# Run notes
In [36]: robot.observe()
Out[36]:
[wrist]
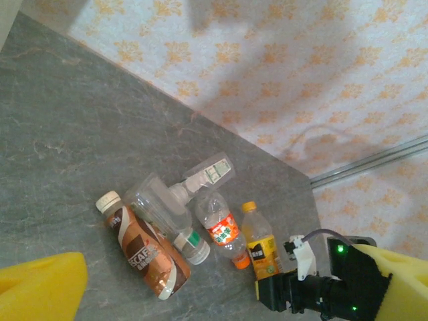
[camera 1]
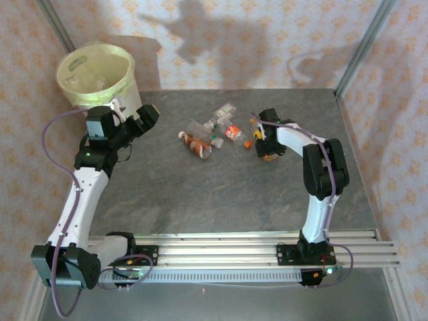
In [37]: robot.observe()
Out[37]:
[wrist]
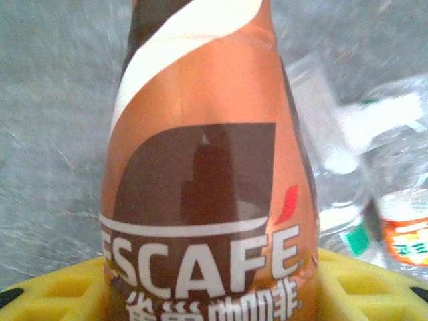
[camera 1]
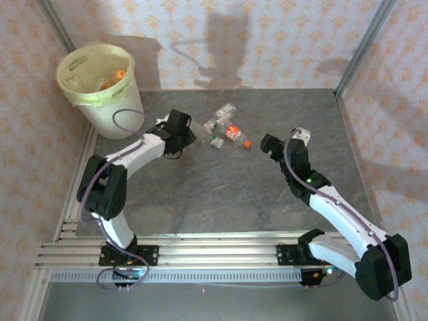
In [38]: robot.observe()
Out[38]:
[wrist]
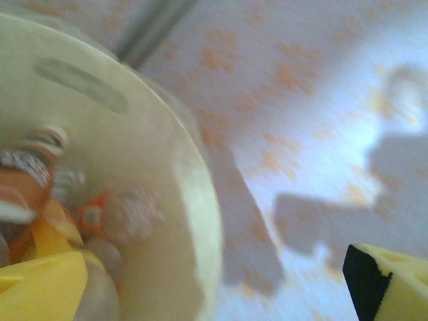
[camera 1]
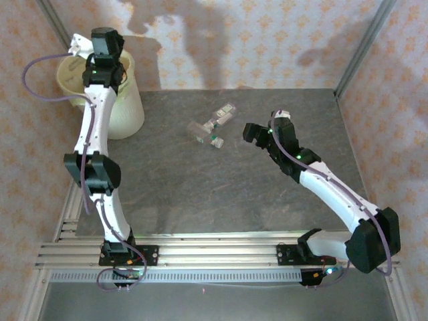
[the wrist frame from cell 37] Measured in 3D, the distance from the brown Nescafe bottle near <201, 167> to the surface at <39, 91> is 14.4 centimeters.
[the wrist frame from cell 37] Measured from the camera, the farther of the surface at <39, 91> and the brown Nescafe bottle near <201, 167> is the surface at <39, 91>.
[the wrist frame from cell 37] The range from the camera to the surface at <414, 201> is 20.2 centimeters.
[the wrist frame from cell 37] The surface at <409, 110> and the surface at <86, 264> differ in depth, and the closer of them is the surface at <86, 264>.
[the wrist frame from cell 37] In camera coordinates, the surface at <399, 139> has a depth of 20.1 centimeters.
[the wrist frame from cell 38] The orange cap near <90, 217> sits 27.4 centimeters from the camera.
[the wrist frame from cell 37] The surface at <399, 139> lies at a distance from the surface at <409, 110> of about 2.2 centimeters.
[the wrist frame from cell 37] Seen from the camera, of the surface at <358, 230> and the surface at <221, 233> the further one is the surface at <358, 230>.
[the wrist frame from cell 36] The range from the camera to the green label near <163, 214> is 39.3 centimeters.
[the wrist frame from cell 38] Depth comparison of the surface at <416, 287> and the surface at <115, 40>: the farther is the surface at <115, 40>.
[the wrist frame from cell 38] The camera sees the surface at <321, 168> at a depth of 27.8 centimeters.
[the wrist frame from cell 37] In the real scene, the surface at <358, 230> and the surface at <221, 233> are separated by 15.8 centimeters, point to point.
